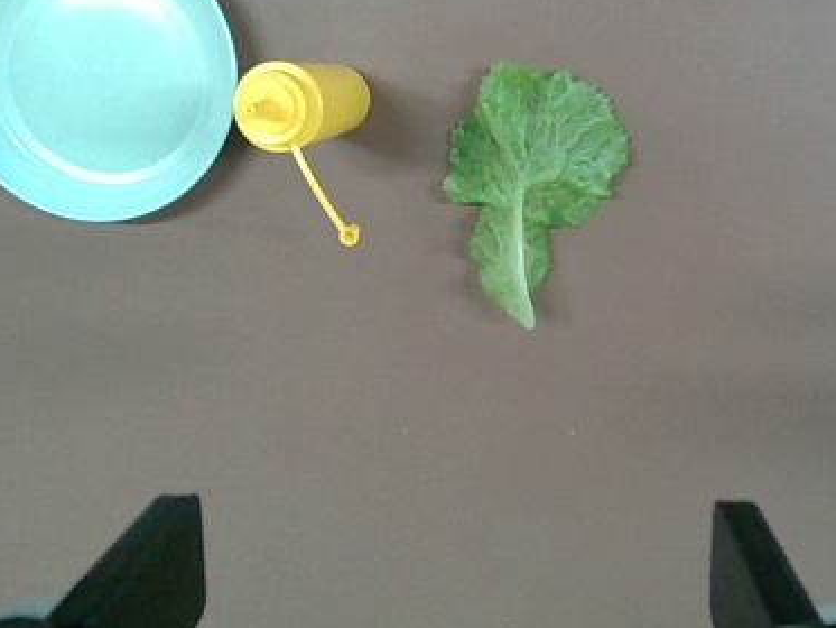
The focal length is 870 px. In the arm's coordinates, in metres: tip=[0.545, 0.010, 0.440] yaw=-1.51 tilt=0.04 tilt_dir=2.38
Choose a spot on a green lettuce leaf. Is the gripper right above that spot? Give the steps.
Green lettuce leaf: pixel (541, 151)
Going straight down, the gripper lands at: (518, 206)
Error right in the image ~ 0.015 m
Error up in the image ~ 0.036 m
Image right, in the arm's axes = (cos(yaw), sin(yaw)) = (cos(-1.51), sin(-1.51)) = (0.061, -0.998)
Image up, in the arm's axes = (-sin(yaw), cos(yaw)) = (0.998, 0.061)
Move = error right * image right + error up * image up = 0.015 * (0.061, -0.998) + 0.036 * (0.998, 0.061) = (0.037, -0.013) m
Goal = tip + move = (0.545, 0.010) + (0.037, -0.013) = (0.582, -0.003) m
Distance to move = sqrt(0.037**2 + (-0.013)**2) = 0.039 m
Lined up (within 0.02 m)? 0.039 >= 0.02, so no
